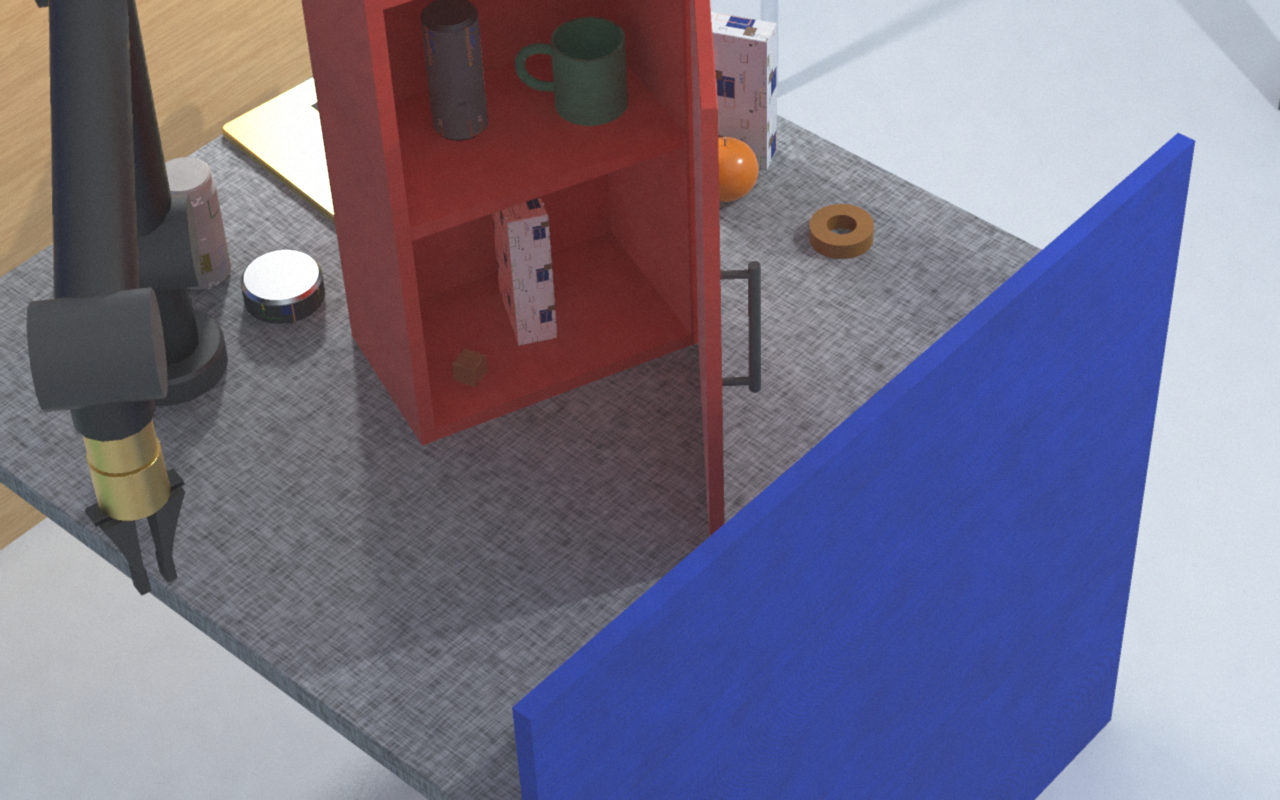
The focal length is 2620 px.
Operator: which one closer to camera, the box at (526, 270) or the spot at pixel (1142, 697)?
Robot: Out of the box at (526, 270) and the spot at pixel (1142, 697), closest to the camera is the box at (526, 270).
Operator: Who's closer to the camera, the spot at pixel (182, 150) or the can at (283, 287)?
Robot: Of the spot at pixel (182, 150) and the can at (283, 287), the lower depth value goes to the can at (283, 287).
Operator: Order the spot at pixel (623, 270) and the spot at pixel (149, 433) by distance to the camera: which is closest?
Robot: Of the spot at pixel (623, 270) and the spot at pixel (149, 433), the shallower in depth is the spot at pixel (149, 433).
